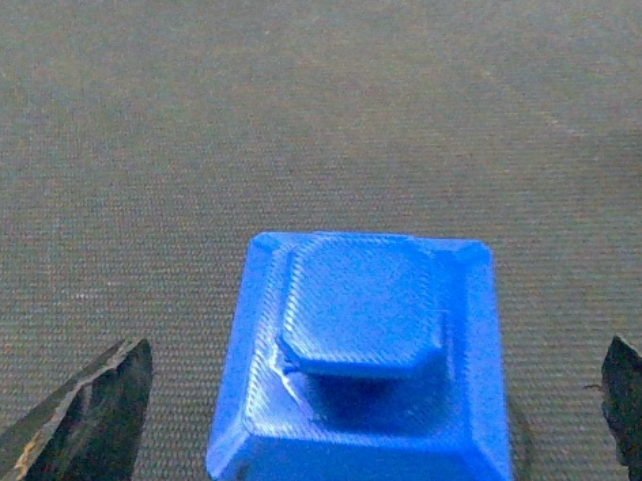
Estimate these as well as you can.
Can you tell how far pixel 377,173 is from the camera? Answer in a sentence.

The distance from the camera to pixel 377,173 is 20.8 cm.

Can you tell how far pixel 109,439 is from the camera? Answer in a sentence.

The distance from the camera to pixel 109,439 is 8.7 cm.

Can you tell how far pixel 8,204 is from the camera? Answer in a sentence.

The distance from the camera to pixel 8,204 is 21.4 cm.

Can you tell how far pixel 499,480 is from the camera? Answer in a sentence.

The distance from the camera to pixel 499,480 is 7.6 cm.

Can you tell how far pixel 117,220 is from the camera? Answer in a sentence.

The distance from the camera to pixel 117,220 is 20.5 cm.

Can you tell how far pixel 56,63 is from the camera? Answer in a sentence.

The distance from the camera to pixel 56,63 is 26.8 cm.

